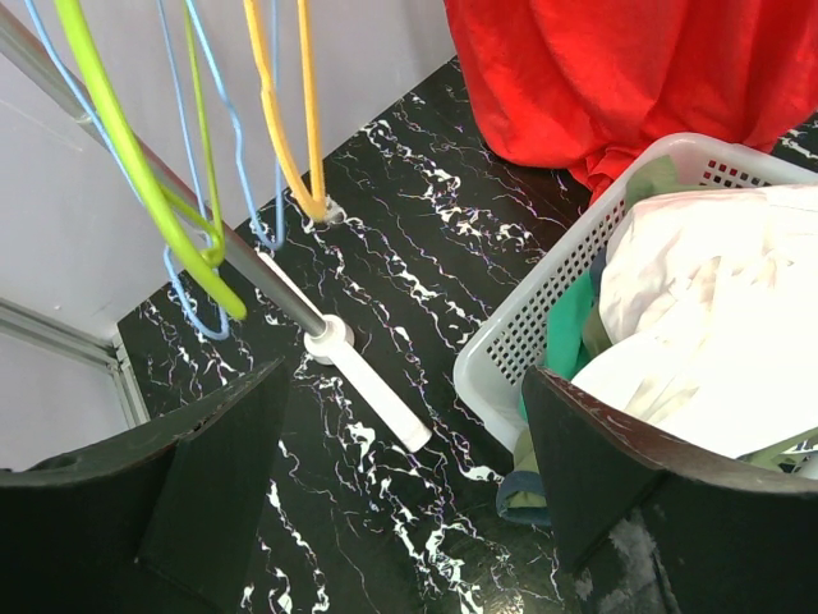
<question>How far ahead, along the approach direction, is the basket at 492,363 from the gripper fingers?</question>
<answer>Roughly 19.3 cm</answer>
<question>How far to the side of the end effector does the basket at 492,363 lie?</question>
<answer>Right: 8.0 cm</answer>
